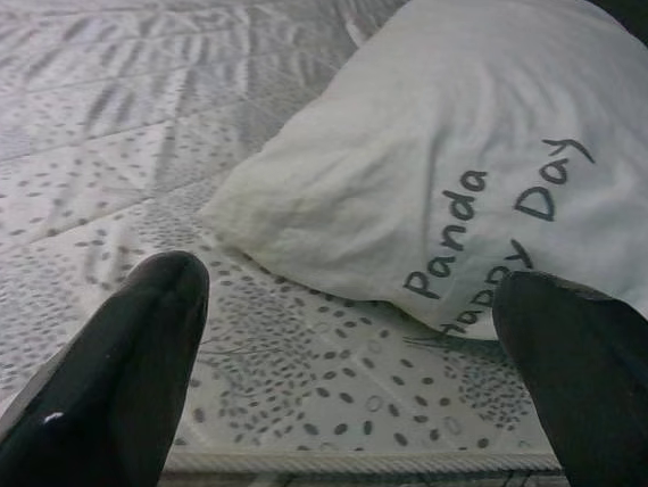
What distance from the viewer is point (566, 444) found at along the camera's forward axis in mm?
78

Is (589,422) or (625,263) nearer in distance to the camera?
(589,422)

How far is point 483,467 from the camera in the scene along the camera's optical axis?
0.261 m

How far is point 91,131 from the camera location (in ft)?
1.381

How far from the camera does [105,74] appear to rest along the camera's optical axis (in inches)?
19.97

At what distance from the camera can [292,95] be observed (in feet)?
1.861

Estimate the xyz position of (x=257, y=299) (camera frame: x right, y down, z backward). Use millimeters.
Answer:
(-45, 38, -314)

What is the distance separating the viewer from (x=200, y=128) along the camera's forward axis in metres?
0.465

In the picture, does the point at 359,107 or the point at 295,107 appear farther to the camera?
the point at 295,107

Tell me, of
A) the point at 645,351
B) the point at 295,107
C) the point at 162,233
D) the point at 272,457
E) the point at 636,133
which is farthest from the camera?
the point at 295,107

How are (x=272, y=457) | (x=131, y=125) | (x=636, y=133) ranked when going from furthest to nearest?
1. (x=131, y=125)
2. (x=636, y=133)
3. (x=272, y=457)

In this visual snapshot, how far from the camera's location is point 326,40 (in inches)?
29.25

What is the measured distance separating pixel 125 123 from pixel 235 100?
5.14 inches

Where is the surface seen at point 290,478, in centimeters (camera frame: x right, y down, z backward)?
(-1.7, 12.1, -23.6)

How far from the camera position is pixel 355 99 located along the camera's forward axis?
32.1cm

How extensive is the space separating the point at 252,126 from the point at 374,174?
24.2 cm

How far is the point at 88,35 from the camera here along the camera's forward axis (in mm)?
572

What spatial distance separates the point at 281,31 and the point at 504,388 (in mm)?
634

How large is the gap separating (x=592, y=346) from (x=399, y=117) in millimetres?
247

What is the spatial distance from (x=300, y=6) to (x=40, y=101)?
21.85 inches

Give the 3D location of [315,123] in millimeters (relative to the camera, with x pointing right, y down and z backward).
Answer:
(-6, -82, -317)

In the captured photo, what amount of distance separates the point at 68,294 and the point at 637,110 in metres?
0.385

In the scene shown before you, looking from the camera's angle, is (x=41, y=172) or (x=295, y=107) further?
(x=295, y=107)
